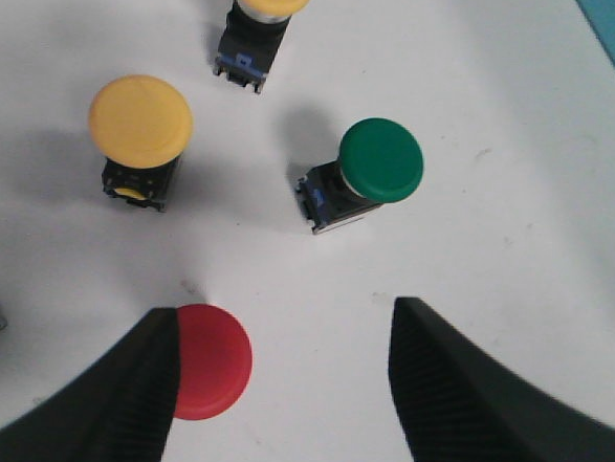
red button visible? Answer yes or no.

yes

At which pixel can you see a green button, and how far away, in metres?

<381, 161>, 0.221 m

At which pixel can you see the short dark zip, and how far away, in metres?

not in view

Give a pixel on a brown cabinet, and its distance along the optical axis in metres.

not visible

